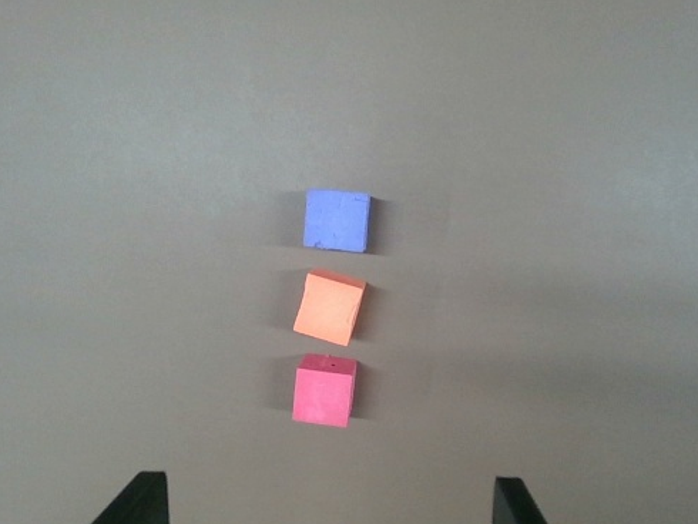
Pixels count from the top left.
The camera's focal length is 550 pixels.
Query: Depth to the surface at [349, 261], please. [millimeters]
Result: It's about 623 millimeters away.
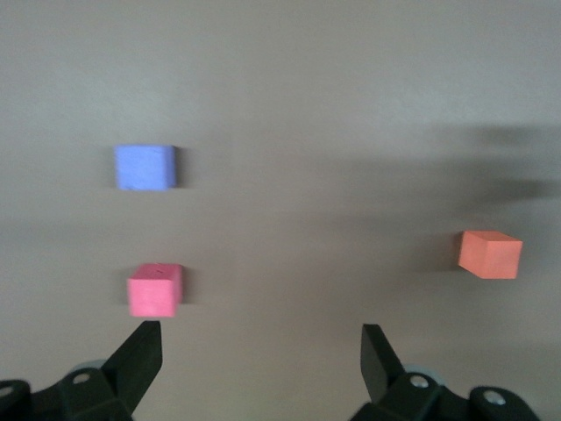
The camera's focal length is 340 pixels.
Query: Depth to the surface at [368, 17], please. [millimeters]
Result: It's about 483 millimeters away.
